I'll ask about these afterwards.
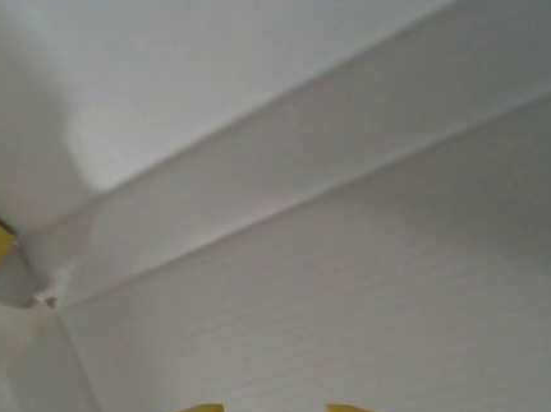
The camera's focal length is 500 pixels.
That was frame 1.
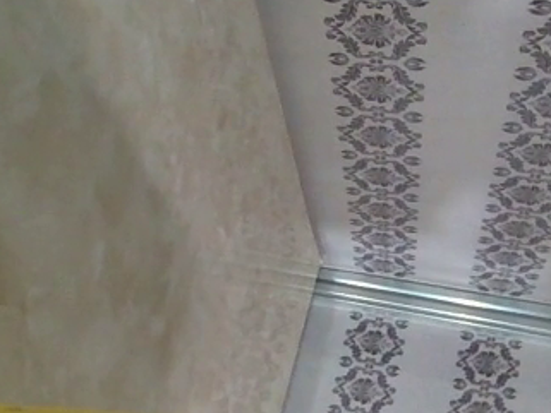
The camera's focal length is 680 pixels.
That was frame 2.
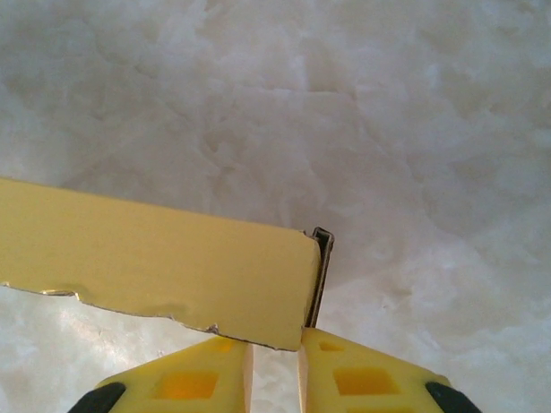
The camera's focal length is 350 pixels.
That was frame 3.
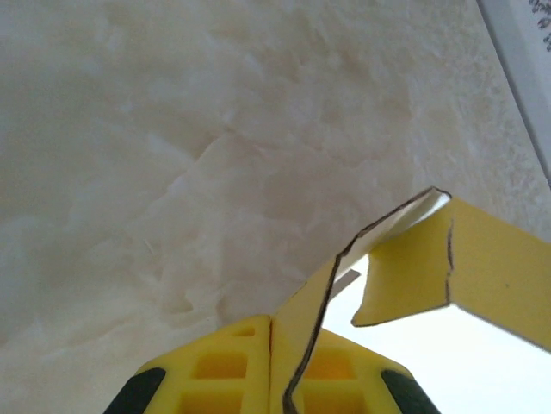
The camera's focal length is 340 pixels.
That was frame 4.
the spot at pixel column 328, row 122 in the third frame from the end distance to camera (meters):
0.572
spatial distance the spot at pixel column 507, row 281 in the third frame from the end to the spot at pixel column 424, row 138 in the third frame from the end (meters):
0.257
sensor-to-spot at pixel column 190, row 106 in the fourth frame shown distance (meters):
0.181
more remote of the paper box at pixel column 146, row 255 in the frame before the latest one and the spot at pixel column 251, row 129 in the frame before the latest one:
spot at pixel column 251, row 129 in the frame before the latest one
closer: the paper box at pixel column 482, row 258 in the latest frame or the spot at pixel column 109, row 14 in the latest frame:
paper box at pixel column 482, row 258 in the latest frame
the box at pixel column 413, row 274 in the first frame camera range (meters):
0.140
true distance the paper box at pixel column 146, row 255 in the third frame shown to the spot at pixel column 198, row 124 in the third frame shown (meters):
0.169
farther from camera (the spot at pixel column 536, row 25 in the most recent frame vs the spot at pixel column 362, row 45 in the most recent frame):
spot at pixel column 536, row 25 in the most recent frame
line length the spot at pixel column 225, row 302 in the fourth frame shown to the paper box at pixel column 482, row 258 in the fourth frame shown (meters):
0.124
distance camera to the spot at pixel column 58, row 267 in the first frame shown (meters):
0.184
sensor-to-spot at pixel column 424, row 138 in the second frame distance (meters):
0.561
